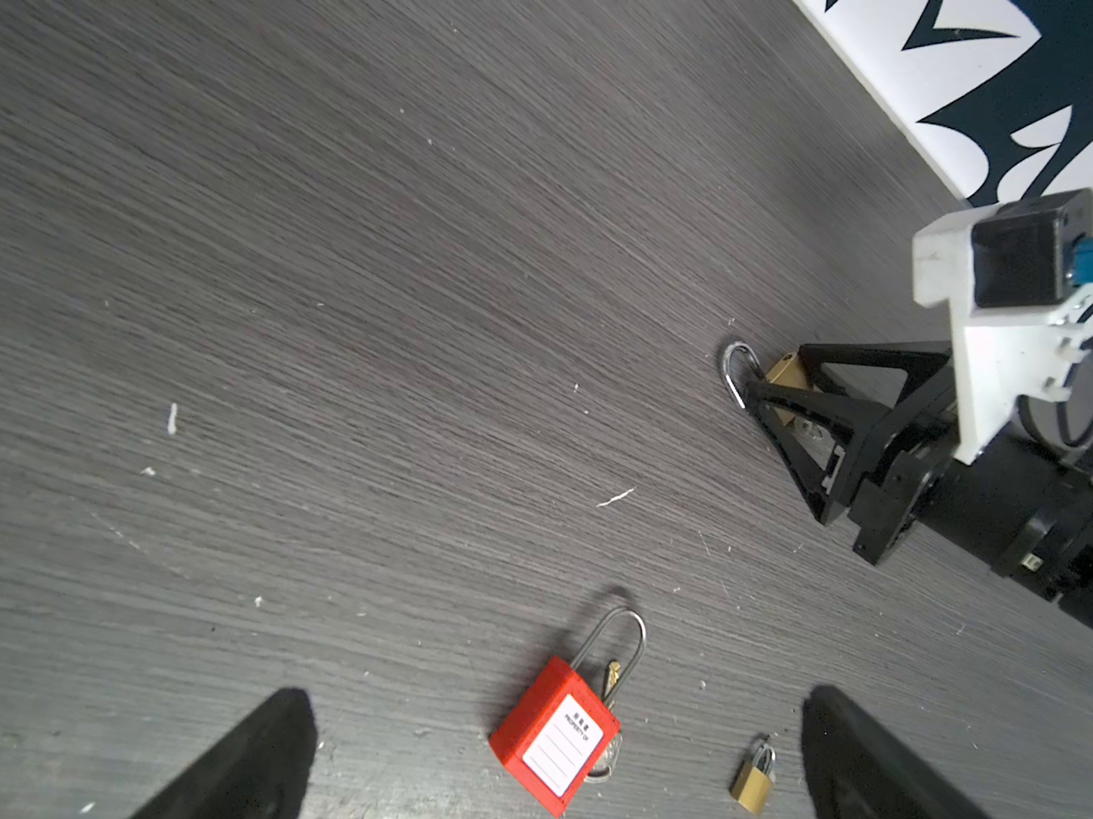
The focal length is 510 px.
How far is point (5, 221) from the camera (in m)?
0.160
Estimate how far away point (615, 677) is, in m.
0.251
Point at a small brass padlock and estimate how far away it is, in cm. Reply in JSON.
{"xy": [751, 788], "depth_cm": 28.2}
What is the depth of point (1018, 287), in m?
0.180
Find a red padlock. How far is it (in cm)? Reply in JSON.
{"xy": [560, 729], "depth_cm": 21.7}
